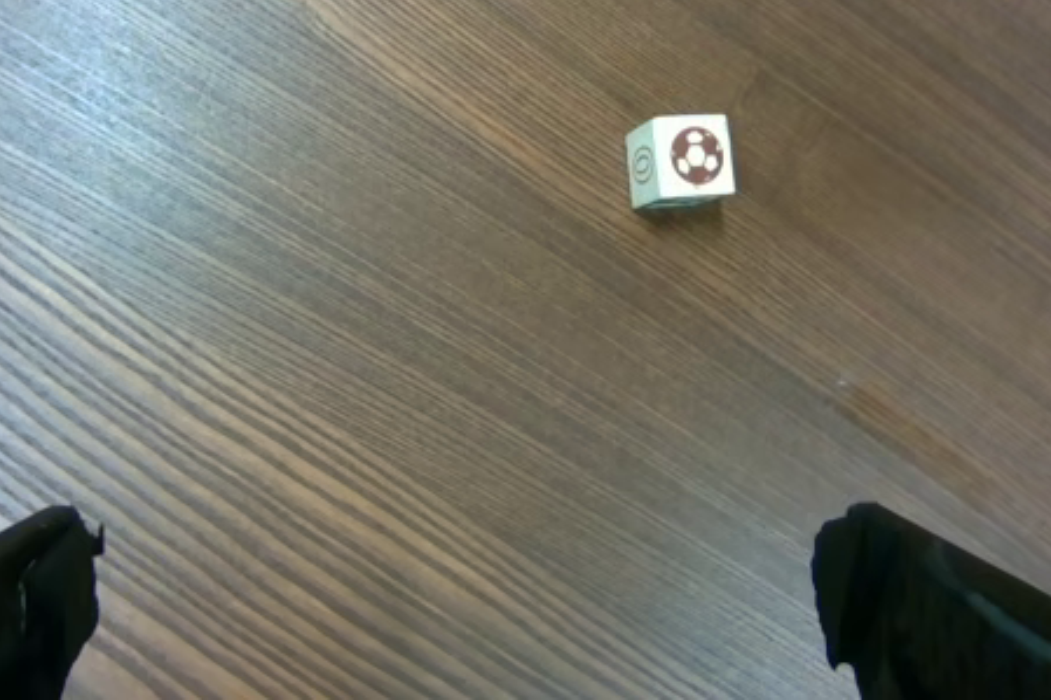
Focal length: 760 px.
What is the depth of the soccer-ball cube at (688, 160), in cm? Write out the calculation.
True size ≈ 3.6 cm
Opposite edges: (630, 166), (731, 156)
Size in pixels = √((731 - 630)² + (166 - 156)²) = 101 px
Depth = focal length · true size / size in pixels = 760 · 3.6 / 101 = 27.1 cm
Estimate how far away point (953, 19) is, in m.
0.340
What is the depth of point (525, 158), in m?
0.299
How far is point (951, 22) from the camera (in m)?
0.339
